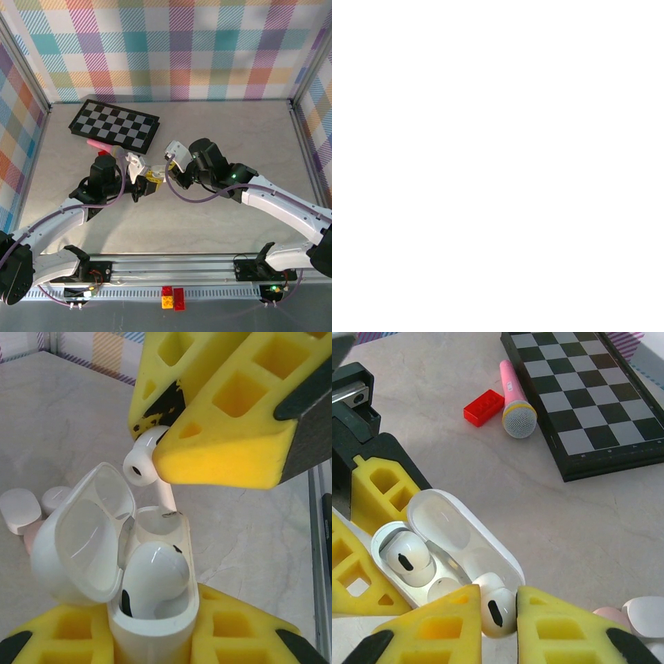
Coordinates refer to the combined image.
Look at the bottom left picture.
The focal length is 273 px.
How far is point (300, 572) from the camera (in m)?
0.361
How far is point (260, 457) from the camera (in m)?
0.066
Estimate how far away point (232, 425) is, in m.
0.065
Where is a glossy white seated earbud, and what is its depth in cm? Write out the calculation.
Location: (151, 574)
Edges: (125, 573), (184, 589)
Span in the image = sqrt((184 - 125)**2 + (589 - 573)**2) = 61 px
True span ~ 1.4 cm
Depth = focal length * true span / span in the image = 273 * 1.4 / 61 = 6.3 cm
